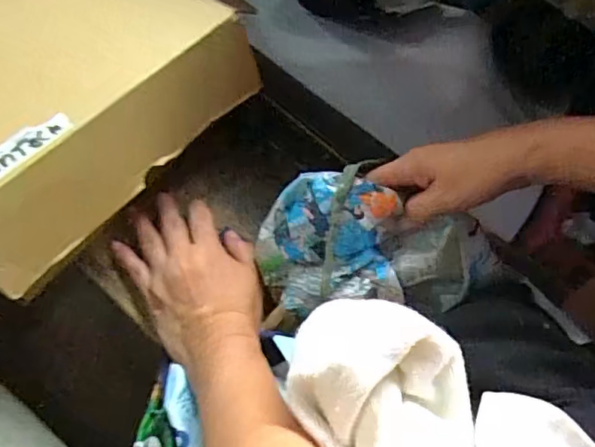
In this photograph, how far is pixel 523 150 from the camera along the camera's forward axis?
371 mm

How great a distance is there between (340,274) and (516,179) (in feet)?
0.479

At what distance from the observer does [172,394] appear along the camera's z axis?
41.0cm

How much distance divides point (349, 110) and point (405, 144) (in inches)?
5.74

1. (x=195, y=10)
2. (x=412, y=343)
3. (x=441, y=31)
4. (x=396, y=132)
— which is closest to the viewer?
(x=412, y=343)

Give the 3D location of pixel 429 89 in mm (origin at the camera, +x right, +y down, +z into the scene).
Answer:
(256, -261, 1056)

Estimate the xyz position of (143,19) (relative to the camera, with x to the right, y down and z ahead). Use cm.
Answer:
(-13.2, -17.5, 47.3)

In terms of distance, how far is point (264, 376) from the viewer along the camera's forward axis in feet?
1.235

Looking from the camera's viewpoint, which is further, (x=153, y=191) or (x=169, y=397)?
(x=153, y=191)

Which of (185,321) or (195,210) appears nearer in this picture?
(185,321)

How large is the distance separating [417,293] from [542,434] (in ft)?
0.528

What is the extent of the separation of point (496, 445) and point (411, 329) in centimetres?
8.0

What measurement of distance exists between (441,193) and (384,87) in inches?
27.41

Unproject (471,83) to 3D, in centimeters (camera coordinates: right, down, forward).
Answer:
(33.4, -26.9, 104.0)

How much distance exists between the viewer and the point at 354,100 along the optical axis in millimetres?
1066

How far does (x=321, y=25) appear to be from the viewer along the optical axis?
106.3cm

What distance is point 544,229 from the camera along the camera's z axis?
785mm

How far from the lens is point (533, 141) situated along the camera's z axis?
36.8 centimetres

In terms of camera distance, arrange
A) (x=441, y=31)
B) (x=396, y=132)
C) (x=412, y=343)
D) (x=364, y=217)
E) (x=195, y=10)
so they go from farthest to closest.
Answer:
(x=396, y=132)
(x=441, y=31)
(x=195, y=10)
(x=364, y=217)
(x=412, y=343)

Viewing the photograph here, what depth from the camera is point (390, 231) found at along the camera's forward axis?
43.0 centimetres

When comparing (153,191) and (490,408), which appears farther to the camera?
(153,191)

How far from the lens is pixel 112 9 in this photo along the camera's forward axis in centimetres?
47.8

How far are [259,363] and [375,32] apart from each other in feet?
2.718
